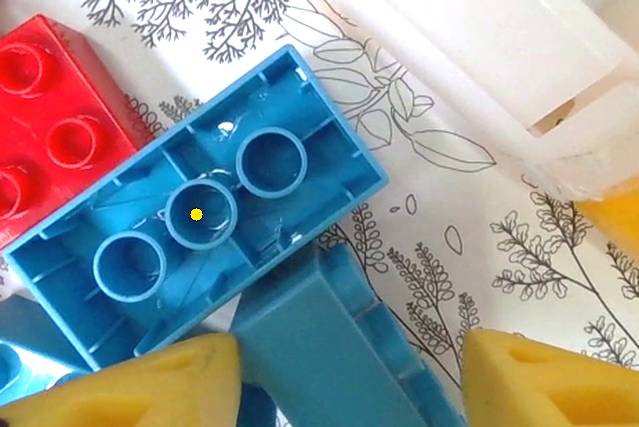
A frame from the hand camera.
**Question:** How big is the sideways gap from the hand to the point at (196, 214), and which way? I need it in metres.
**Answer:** left 0.029

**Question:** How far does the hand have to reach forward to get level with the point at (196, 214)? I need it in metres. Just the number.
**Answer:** 0.017

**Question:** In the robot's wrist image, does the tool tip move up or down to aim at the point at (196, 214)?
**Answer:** up

